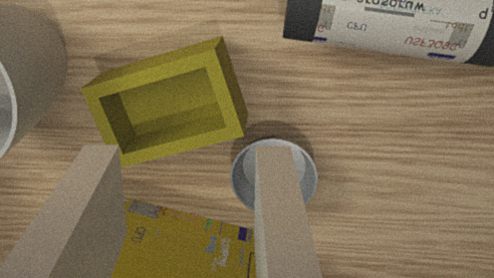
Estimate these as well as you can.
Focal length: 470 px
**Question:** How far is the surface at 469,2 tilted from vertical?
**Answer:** 73 degrees

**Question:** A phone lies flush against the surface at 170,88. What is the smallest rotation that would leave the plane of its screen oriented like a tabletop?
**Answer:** 0 degrees

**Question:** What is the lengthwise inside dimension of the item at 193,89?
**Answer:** 6 centimeters

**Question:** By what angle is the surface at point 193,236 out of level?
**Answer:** 90 degrees

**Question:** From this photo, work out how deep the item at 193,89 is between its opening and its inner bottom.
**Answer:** 3 centimeters

